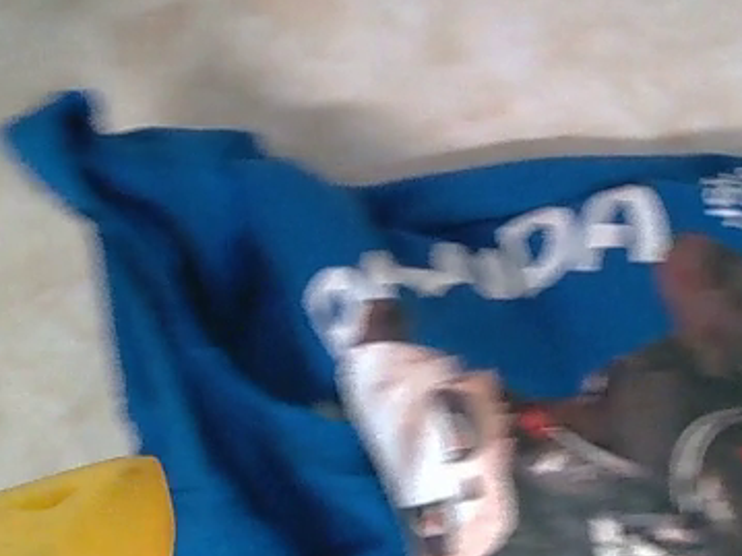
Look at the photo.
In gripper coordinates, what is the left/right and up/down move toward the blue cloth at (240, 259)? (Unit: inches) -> 3.6 inches to the left, 3.1 inches down
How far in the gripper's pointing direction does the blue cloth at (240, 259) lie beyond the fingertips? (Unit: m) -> around 0.186 metres
